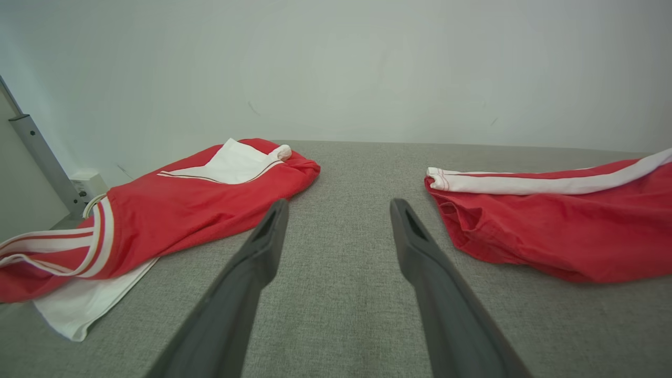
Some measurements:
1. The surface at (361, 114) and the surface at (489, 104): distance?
They're about 273 mm apart.
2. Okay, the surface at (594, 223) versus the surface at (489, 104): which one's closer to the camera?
That's the surface at (594, 223).
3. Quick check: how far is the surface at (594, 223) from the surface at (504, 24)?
Approximately 440 mm.
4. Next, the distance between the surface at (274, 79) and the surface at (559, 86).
approx 597 mm
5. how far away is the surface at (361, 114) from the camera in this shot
About 572 mm from the camera.
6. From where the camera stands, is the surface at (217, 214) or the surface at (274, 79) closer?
The surface at (217, 214), it seems.
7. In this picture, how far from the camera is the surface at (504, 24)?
Close to 462 mm.
